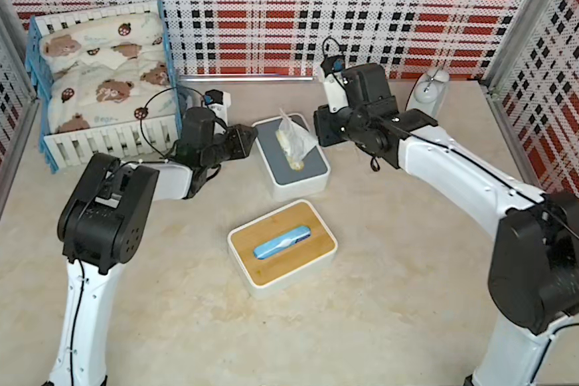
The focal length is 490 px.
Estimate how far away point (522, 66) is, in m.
1.163
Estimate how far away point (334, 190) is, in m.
1.035
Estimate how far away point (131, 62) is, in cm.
115.8
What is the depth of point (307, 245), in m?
0.898
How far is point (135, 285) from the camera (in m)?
0.901
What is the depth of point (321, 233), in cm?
90.9
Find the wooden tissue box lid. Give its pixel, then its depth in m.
(268, 247), 0.900 m
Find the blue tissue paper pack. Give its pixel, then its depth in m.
(269, 248), 0.899 m
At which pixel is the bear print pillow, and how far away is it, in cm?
(113, 70), 114.5 cm
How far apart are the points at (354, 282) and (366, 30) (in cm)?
60.2
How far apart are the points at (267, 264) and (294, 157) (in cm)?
24.1
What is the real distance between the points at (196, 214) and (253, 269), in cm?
19.0
